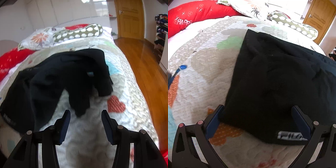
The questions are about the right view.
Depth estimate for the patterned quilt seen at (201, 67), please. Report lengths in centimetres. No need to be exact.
approximately 14 cm
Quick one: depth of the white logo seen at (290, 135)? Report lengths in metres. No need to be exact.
approximately 0.09 m
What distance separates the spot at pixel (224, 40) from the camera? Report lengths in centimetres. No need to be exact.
approximately 21 cm
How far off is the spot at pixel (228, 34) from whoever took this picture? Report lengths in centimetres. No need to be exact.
approximately 23 cm
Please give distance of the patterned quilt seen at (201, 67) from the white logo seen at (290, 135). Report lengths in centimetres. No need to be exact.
approximately 21 cm
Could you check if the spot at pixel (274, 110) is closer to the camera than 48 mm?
no
